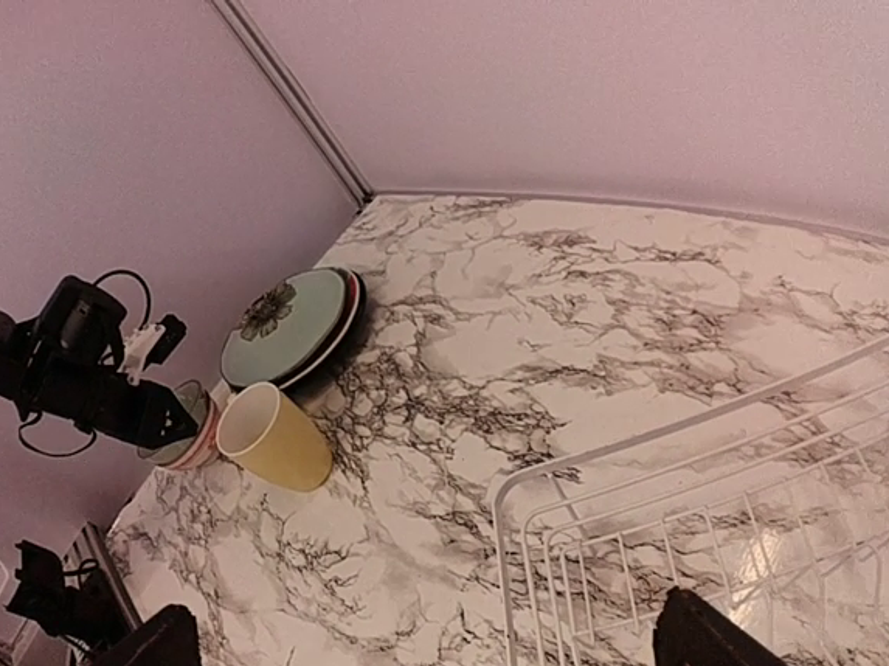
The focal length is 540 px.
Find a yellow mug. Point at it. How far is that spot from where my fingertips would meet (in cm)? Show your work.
Where the fingertips would meet: pixel (424, 639), depth ≈ 9.4 cm
Yellow mug: pixel (267, 435), depth ≈ 45.5 cm
Ahead = object depth - fingertip depth = 45.5 - 9.4 = 36.1 cm
Right of the fingertips ≈ -13.4 cm
Down from the fingertips ≈ 0.7 cm
Distance = √(ahead² + right² + down²) = √(36.1² + (-13.4)² + 0.7²) = 38.5 cm
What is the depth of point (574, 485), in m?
0.40
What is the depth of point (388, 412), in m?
0.54
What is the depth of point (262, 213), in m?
0.82
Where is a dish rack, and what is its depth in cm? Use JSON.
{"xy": [778, 503], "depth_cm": 30.5}
